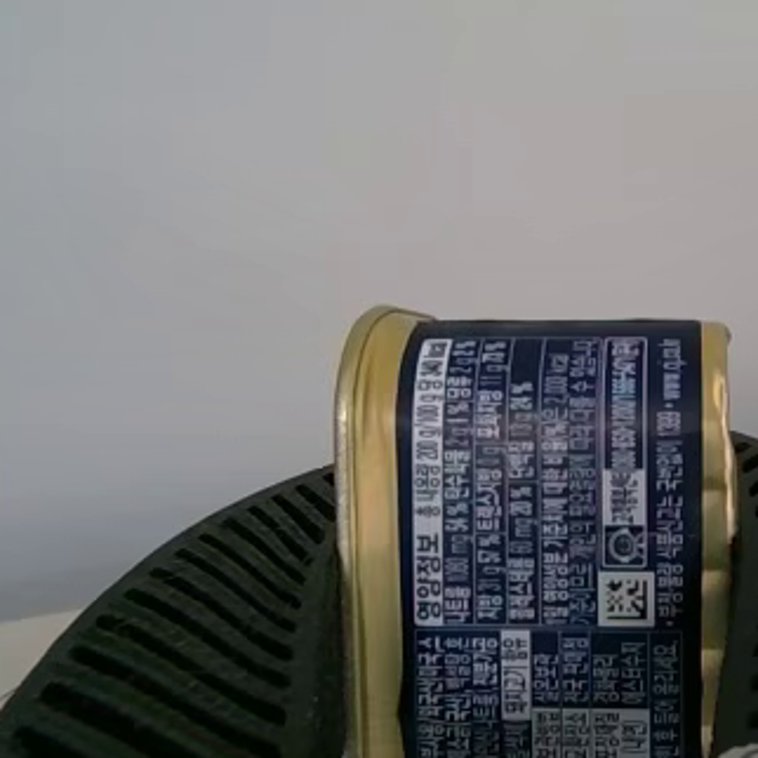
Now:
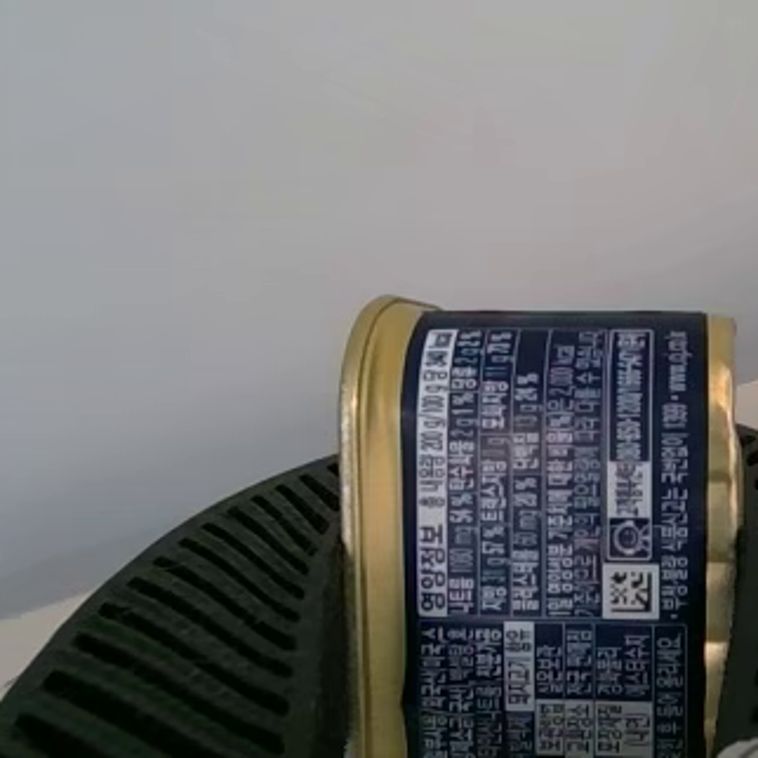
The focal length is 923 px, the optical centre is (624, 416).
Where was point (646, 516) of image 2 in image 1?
moved
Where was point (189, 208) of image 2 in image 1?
[288, 294]
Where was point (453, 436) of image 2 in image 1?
moved
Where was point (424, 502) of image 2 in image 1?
moved
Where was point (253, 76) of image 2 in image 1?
[366, 209]
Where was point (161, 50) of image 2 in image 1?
[304, 181]
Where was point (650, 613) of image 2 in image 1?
moved
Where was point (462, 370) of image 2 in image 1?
moved
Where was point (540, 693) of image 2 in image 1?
moved
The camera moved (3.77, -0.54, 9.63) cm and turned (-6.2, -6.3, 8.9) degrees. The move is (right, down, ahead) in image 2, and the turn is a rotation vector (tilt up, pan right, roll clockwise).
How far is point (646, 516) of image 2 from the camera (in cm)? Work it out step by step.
Same point in image 1: it moved, so can't triangulate
Depth by eye ≈ 10.5 cm
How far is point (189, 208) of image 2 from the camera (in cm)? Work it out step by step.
Same point in image 1: (288, 294)
Lens distortion: small
Without the rotation = (288, 294) rotated by (6.2, 6.3, -8.9) degrees = (372, 242)
Shift in x = 372 − 189 = 183 px
Pixels from centre = 372 − 624 = -252 px
Depth = (focal length × move right − pixels from centre × move ahead) / shift = (923 × 3.77 − (-252) × 9.63) / 183 = (3479.71 − (-2426.76)) / 183 = 5906.47 / 183 = 32.3 cm
